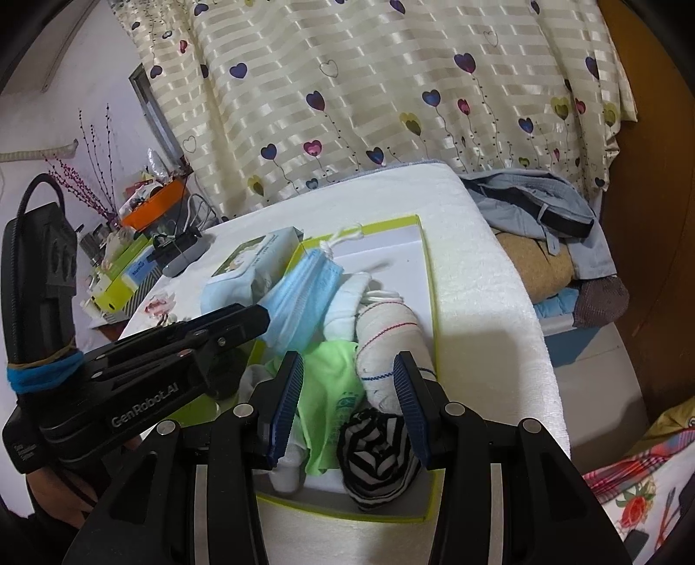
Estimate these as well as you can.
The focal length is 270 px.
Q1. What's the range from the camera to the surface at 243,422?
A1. 2.8 in

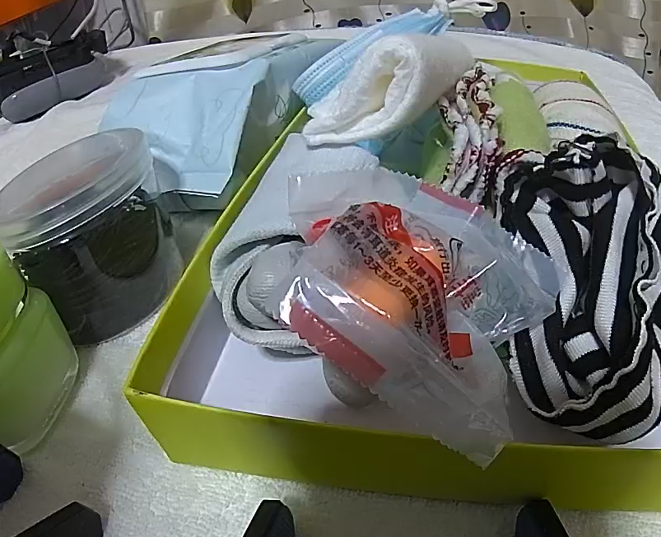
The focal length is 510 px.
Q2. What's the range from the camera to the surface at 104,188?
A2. 6.2 in

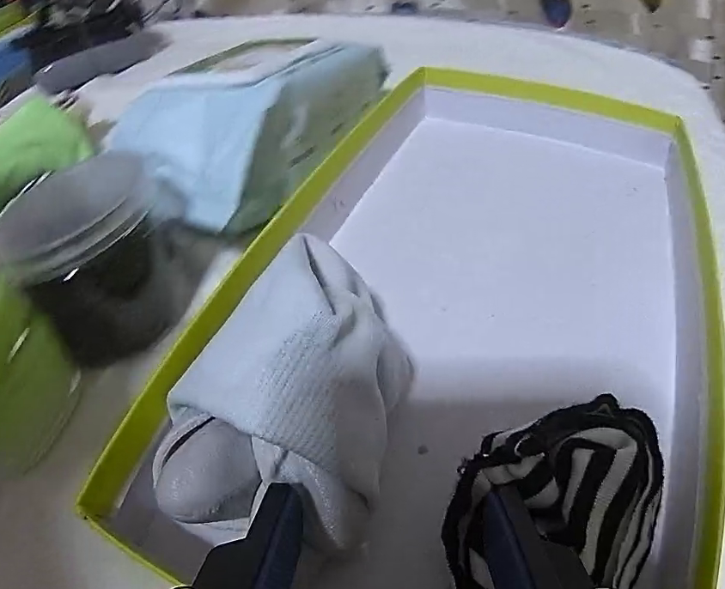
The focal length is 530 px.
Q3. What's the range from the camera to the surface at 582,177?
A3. 10.1 in

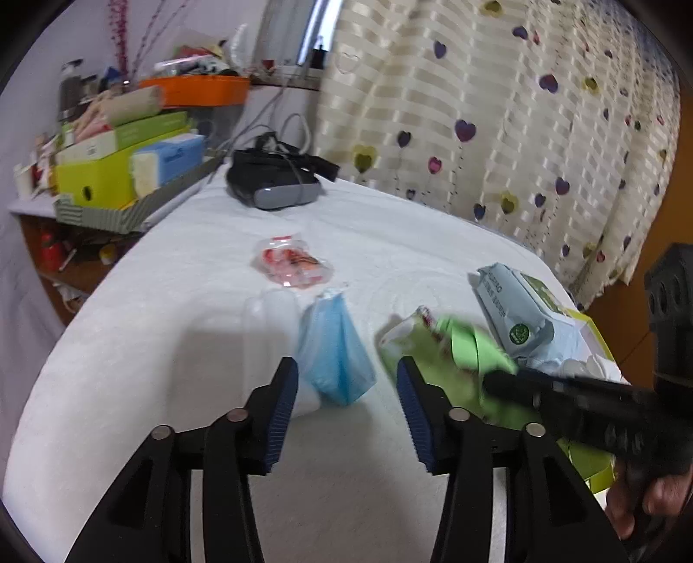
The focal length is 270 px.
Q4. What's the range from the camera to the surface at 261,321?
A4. 7.5 in

